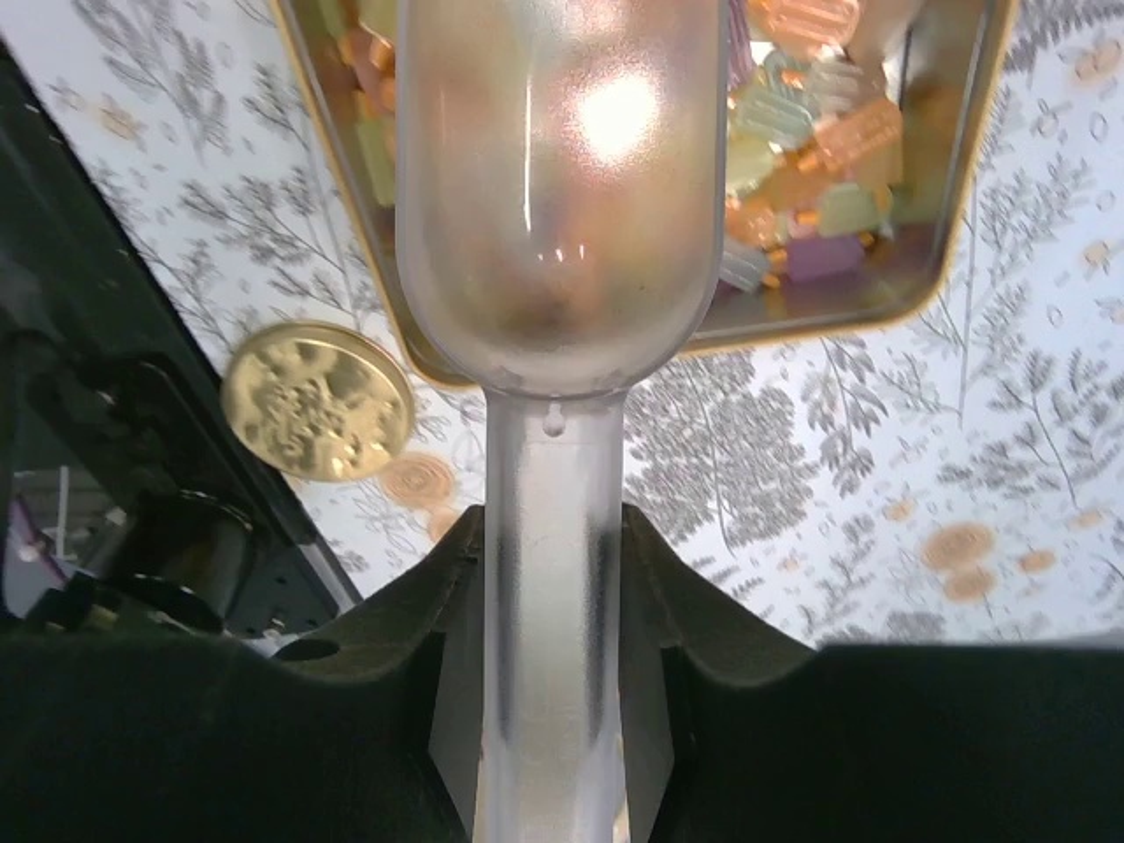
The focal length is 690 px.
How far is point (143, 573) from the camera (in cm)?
30.0
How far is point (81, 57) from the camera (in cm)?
22.7
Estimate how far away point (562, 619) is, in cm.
11.5
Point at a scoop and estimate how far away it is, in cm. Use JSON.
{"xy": [564, 122], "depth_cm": 9.0}
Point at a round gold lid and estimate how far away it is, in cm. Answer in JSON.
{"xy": [318, 399], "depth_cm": 30.4}
